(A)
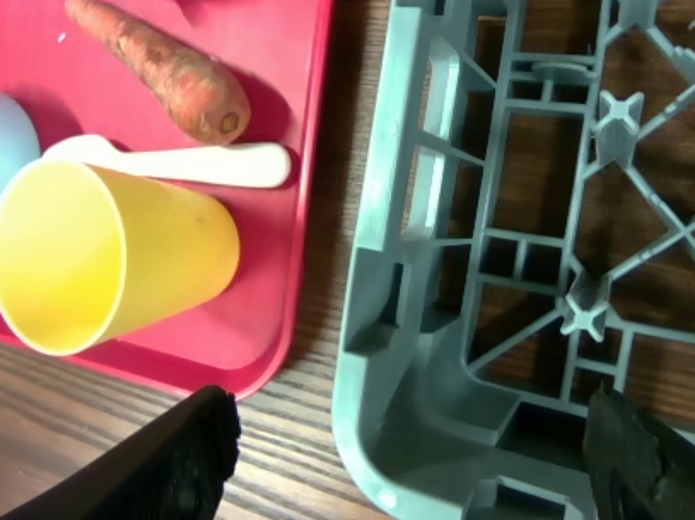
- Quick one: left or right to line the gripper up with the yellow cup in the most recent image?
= left
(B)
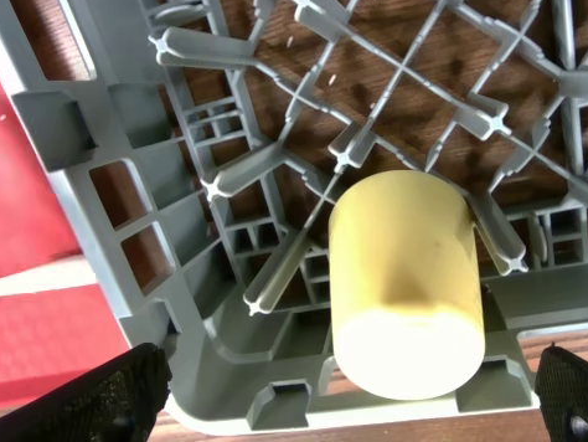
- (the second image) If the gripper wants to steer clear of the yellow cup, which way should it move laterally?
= left
